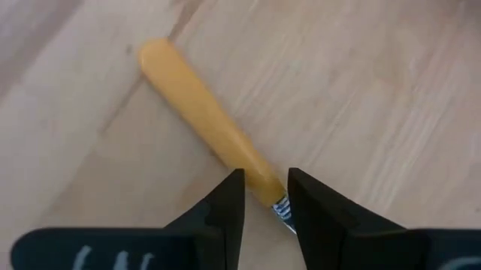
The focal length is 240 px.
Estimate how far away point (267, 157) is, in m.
0.118
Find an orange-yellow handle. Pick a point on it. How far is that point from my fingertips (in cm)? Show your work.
Where the fingertips would meet: at (265, 177), depth ≈ 10.9 cm
Orange-yellow handle: at (259, 178), depth ≈ 10.4 cm
Ahead = object depth − fingertip depth = 10.4 − 10.9 = -0.5 cm
Right of the fingertips ≈ -0.3 cm
Down from the fingertips ≈ 0.0 cm
Straight-line distance = √(ahead² + right² + down²) = √((-0.5)² + (-0.3)² + 0.0²) = 0.6 cm
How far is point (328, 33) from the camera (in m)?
0.127
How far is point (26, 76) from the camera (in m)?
0.110
